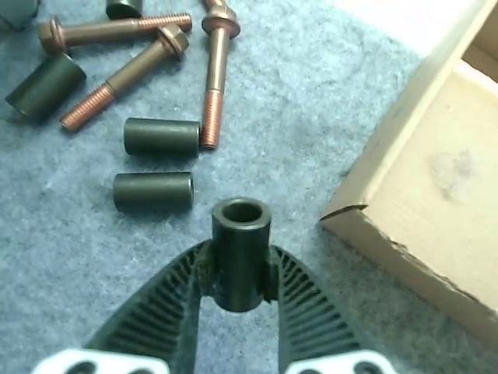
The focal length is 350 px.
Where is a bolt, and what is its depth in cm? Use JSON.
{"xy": [172, 42], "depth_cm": 17.6}
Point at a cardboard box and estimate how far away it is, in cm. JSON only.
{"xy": [414, 206], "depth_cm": 18.7}
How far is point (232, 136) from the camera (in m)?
0.18
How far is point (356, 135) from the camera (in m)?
0.19
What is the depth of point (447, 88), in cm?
20.6
